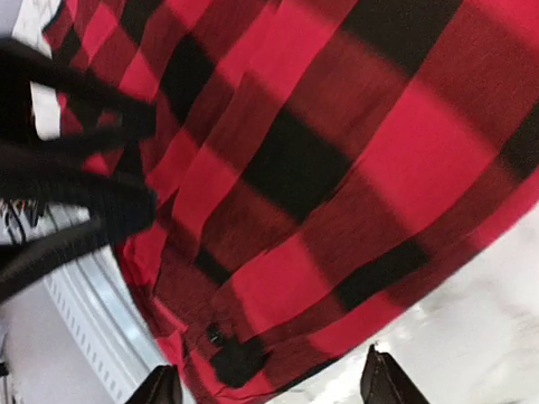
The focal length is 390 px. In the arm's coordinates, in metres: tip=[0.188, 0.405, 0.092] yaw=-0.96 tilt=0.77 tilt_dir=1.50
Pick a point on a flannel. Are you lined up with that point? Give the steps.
Flannel: at (370, 91)
Where the gripper would land if lowered vertically: (353, 319)
Error right in the picture ≈ 0.008 m
Error up in the picture ≈ 0.087 m
Picture right, in the arm's axes = (cos(yaw), sin(yaw)) = (cos(-0.96), sin(-0.96)) = (0.574, -0.819)
Picture up, in the arm's axes = (-sin(yaw), cos(yaw)) = (0.819, 0.574)
Move = error right × picture right + error up × picture up = 0.008 × (0.574, -0.819) + 0.087 × (0.819, 0.574) = (0.076, 0.043) m
Target = tip + move = (0.188, 0.405) + (0.076, 0.043) = (0.264, 0.448) m
Distance to move = √(0.076² + 0.043²) = 0.087 m
Lined up (within 0.02 m)? 0.087 ≥ 0.02, so no
